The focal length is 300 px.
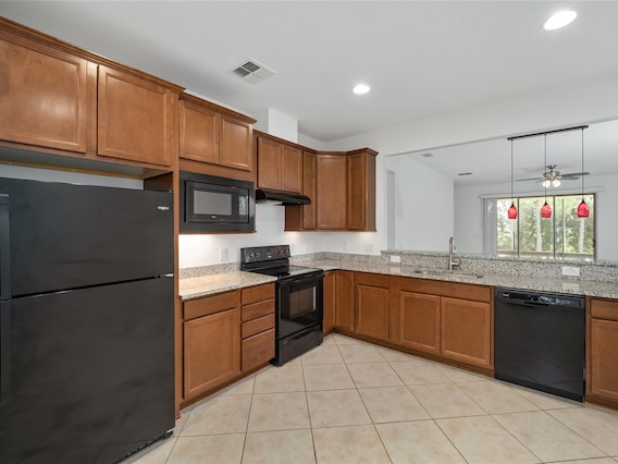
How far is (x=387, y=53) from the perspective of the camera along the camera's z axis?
7.70 feet

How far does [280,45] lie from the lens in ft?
7.33

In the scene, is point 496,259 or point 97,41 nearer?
point 97,41

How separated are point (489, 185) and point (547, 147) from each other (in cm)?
365

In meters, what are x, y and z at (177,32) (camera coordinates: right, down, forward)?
(-0.92, -1.40, 2.08)

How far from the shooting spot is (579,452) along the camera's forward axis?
6.12ft

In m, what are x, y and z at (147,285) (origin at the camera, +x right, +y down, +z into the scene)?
(-1.03, 0.35, 1.90)

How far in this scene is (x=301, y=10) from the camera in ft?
6.16

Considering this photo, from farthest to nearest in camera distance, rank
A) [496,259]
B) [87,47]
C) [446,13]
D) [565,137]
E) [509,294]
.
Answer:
[565,137], [496,259], [509,294], [87,47], [446,13]

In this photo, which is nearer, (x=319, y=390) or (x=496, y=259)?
(x=319, y=390)

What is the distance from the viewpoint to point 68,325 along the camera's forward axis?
62.4 inches

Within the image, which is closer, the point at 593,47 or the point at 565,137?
the point at 593,47

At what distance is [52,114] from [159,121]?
0.59 meters

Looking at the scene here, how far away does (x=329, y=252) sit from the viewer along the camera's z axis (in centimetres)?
461

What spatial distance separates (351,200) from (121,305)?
299cm

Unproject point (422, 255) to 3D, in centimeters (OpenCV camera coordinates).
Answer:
(146, 30, 379)

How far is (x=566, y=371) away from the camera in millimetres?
2406

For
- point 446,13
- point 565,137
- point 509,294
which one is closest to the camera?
point 446,13

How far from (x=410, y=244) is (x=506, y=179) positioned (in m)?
3.80

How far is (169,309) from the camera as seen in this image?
2.02 metres

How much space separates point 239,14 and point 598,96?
322 centimetres

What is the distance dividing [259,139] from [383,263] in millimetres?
2285

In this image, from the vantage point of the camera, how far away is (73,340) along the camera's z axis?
5.26 ft
